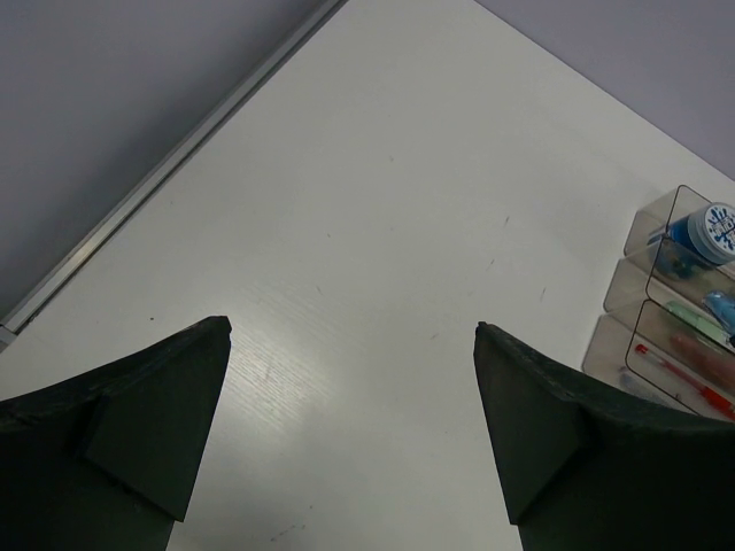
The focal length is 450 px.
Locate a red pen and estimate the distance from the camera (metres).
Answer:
(680, 373), 0.479 metres

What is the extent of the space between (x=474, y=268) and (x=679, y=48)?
34.7 centimetres

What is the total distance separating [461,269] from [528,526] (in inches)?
14.65

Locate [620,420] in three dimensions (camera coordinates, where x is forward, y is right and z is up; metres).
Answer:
(0.067, 0.038, -0.021)

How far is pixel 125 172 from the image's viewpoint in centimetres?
42.3

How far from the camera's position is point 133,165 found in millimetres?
428

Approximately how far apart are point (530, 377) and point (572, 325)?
0.41 m

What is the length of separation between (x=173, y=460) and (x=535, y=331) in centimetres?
41.1

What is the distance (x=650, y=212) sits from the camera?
1.706 ft

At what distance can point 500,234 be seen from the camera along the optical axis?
19.00 inches

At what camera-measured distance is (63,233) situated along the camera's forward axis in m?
0.39

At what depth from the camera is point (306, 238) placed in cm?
43.2

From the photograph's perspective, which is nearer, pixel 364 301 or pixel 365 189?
pixel 364 301

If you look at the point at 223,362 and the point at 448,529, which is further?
the point at 448,529

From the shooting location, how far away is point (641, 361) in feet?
1.55

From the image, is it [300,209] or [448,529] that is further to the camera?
[300,209]

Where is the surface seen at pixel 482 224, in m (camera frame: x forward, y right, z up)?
(0.481, 0.123, 0.059)

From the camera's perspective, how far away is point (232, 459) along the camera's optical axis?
36.0cm
